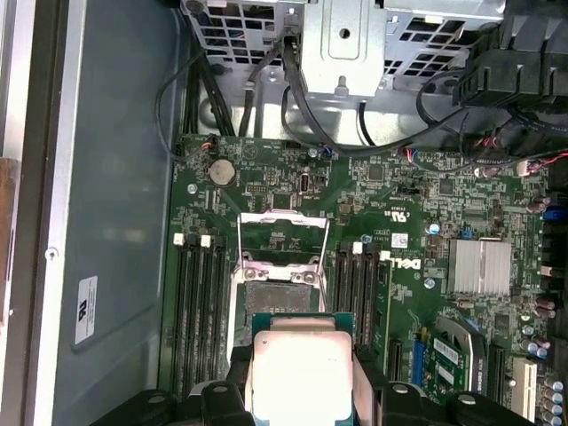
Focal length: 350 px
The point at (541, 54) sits 21.2 cm from the camera.
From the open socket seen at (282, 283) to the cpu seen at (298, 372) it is 13.0 cm.
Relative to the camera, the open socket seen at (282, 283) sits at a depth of 27.7 cm.
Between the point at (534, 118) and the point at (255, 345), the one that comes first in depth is the point at (255, 345).
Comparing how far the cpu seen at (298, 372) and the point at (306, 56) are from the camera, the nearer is the cpu seen at (298, 372).
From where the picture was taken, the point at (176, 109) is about 28.2 cm away.
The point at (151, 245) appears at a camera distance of 25.1 cm.
